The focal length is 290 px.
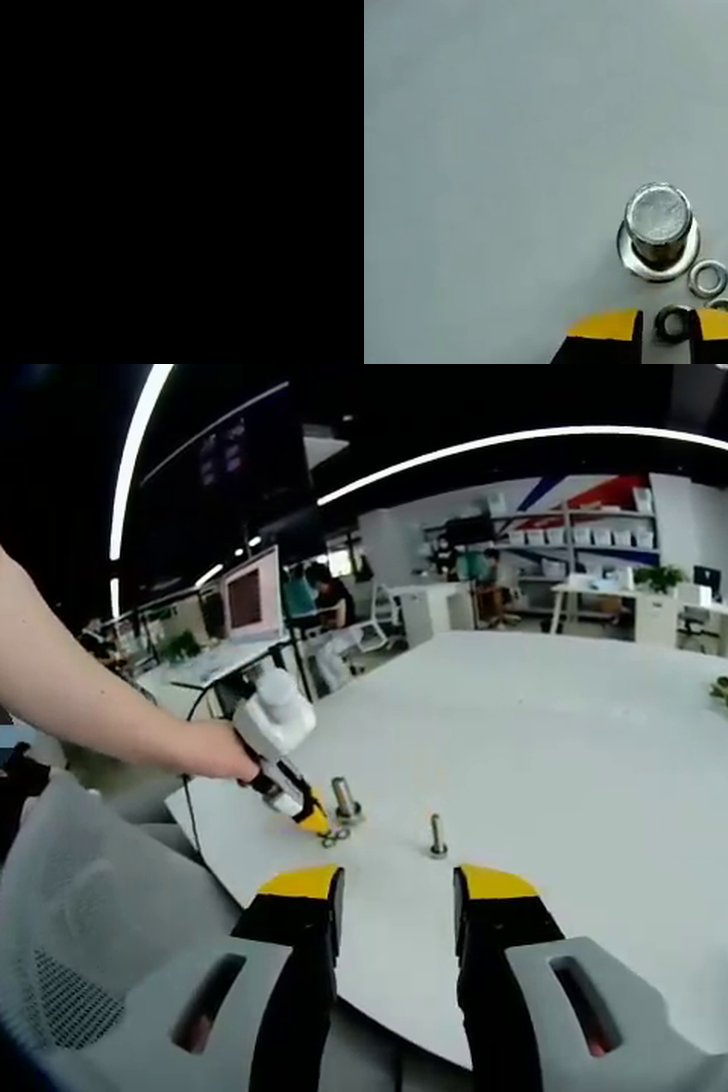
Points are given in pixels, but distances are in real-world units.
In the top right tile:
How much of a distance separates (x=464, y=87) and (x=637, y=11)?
0.493 ft

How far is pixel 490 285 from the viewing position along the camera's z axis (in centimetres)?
15.8

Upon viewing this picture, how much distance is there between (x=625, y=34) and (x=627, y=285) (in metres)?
0.17

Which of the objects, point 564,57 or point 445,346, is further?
point 564,57

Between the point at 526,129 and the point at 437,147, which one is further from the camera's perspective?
the point at 437,147

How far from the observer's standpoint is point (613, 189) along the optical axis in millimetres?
150

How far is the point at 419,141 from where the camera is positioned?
22.4 cm

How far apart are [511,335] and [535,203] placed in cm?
7.5

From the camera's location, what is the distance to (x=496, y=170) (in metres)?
0.18

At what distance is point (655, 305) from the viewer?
0.401 feet

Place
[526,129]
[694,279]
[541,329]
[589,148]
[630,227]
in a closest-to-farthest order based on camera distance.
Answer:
[630,227] < [694,279] < [541,329] < [589,148] < [526,129]

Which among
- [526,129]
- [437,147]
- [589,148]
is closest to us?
[589,148]

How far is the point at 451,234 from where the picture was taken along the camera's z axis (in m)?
0.18

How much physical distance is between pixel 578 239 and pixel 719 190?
0.08 meters

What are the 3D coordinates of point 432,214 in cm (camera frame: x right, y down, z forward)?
(-8.1, 2.1, 19.1)

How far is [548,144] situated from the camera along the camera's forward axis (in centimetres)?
17.5

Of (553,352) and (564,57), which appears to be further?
(564,57)

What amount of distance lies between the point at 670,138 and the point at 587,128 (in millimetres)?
50

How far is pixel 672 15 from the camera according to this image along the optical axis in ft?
0.60

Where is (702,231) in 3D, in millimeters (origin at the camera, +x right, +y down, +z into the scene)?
(75, 25, 125)

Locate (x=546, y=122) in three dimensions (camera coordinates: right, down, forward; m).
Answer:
(-0.001, -0.037, 0.181)

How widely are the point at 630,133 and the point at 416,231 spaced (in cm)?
16.0

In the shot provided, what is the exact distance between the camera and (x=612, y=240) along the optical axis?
5.56 inches
